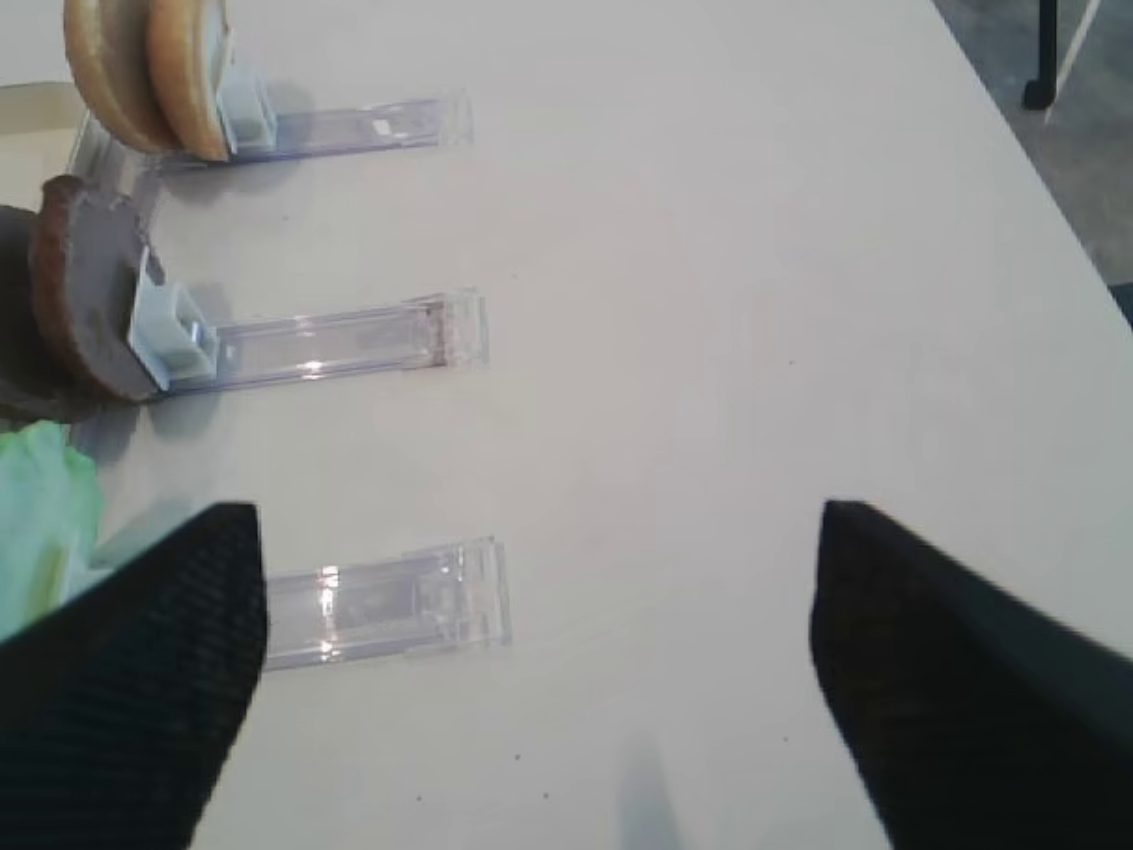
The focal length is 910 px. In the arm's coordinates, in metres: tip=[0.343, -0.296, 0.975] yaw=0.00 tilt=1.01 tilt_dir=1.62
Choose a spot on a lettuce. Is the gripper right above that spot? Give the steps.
Lettuce: at (13, 535)
Going straight down, the gripper lands at: (590, 833)
Offset right in the picture ≈ -0.167 m
Offset up in the picture ≈ 0.071 m
Picture right, in the arm's axes = (cos(yaw), sin(yaw)) = (cos(0.00), sin(0.00)) = (1.000, 0.000)
Picture up, in the arm's axes = (-sin(yaw), cos(yaw)) = (0.000, 1.000)
Move = offset right * picture right + offset up * picture up = -0.167 * (1.000, 0.000) + 0.071 * (0.000, 1.000) = (-0.167, 0.071) m
Goal = tip + move = (0.343, -0.296) + (-0.167, 0.071) = (0.176, -0.225) m
Distance to move = sqrt((-0.167)^2 + 0.071^2) = 0.181 m
Lined up (within 0.02 m)? 0.181 >= 0.02, so no
